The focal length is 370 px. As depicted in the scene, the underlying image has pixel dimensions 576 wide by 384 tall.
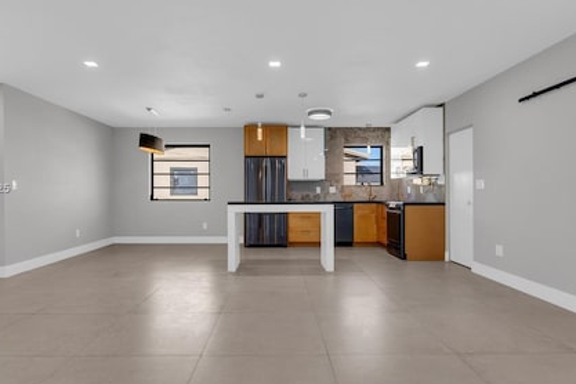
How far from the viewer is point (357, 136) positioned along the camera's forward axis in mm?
9106

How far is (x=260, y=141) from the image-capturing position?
8.25 m

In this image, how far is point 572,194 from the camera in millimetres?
3721

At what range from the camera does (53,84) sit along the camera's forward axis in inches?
204

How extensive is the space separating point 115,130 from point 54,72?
13.9ft

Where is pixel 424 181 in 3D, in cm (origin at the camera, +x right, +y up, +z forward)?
(259, 20, 713)

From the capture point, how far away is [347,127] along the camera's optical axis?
9.02m

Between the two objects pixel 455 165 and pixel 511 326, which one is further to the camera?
pixel 455 165

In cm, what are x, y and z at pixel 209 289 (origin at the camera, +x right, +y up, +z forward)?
(-97, -119, 448)

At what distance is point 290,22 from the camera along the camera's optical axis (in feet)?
10.9

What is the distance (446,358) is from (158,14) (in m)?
3.52

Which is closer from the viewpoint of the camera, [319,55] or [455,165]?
[319,55]

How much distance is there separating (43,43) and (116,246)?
5.52 metres

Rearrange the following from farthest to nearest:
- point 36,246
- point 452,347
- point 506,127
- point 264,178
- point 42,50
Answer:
point 264,178 > point 36,246 > point 506,127 > point 42,50 > point 452,347

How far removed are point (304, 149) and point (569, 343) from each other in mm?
6280

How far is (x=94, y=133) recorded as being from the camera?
7.76 meters

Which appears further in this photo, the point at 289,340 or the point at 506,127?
the point at 506,127

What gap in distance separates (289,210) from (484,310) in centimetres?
288

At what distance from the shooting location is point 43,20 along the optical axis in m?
3.18

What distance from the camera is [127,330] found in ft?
10.1

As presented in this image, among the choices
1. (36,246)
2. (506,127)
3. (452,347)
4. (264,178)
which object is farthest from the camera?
(264,178)

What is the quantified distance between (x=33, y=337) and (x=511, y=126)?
217 inches

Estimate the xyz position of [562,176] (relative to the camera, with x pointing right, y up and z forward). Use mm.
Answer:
(2766, 163, 3835)
